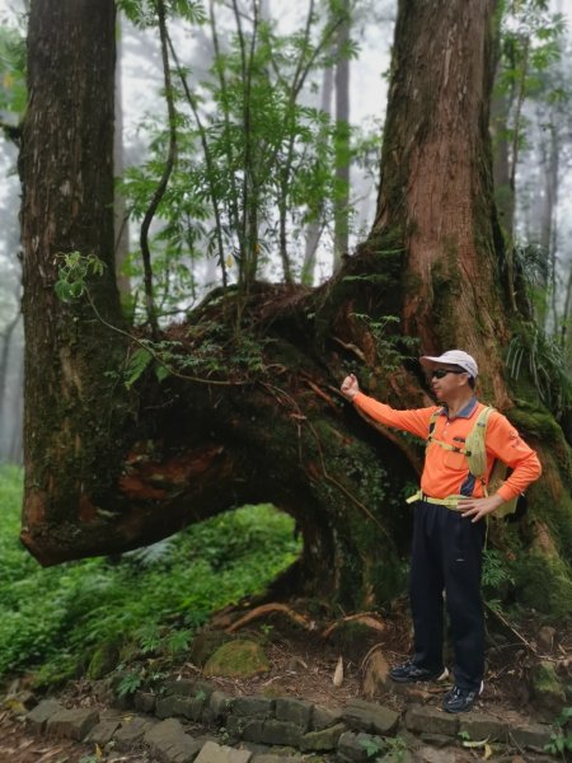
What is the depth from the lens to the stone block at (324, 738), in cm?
347.1
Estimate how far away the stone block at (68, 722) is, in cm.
419.5
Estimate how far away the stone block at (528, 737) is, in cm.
327.5
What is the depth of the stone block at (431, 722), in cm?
345.1
